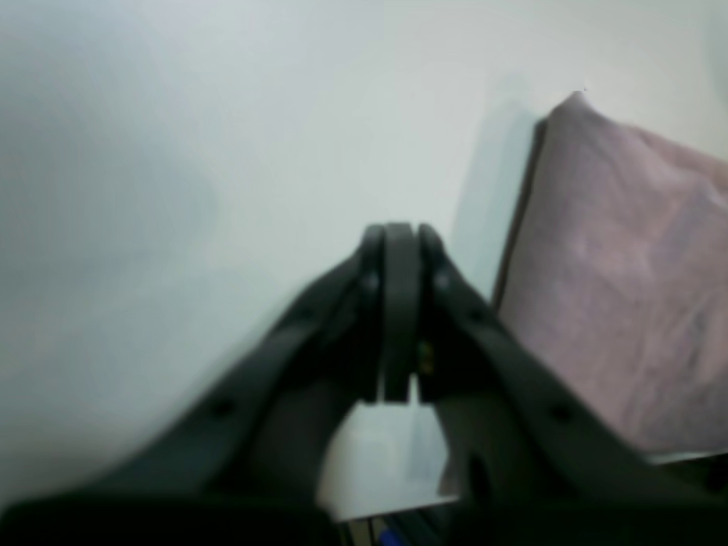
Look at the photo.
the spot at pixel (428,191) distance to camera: 15.4 cm
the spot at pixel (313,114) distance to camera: 13.1 cm
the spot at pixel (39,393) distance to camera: 11.5 cm
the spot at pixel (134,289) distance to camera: 12.0 cm
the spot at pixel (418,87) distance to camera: 14.4 cm
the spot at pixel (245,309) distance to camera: 13.4 cm
